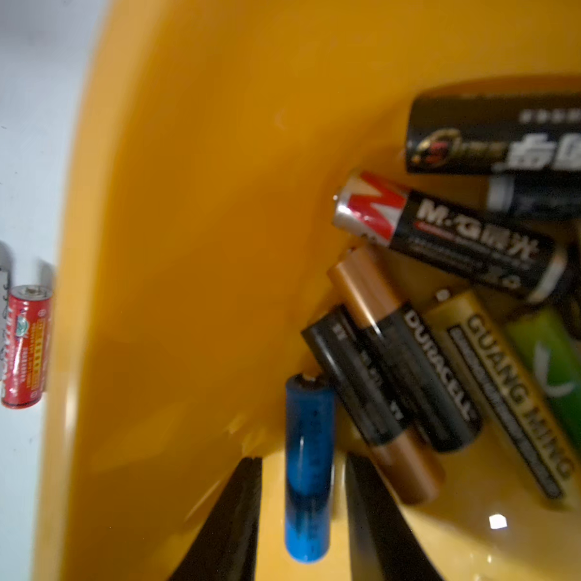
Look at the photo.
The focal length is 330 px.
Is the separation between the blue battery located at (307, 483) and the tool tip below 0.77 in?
Yes
